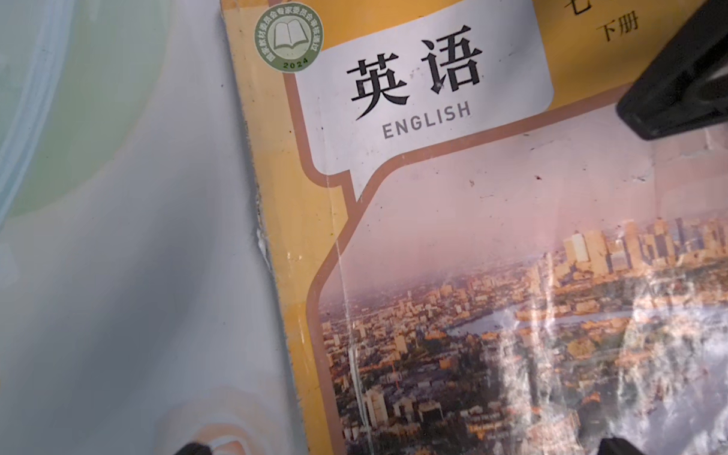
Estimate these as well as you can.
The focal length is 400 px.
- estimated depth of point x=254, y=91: 7.0 in.
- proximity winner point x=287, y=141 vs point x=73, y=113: Point x=287, y=141.
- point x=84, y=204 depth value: 8.1 in.
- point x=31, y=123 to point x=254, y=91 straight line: 4.8 in.
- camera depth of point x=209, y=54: 7.5 in.
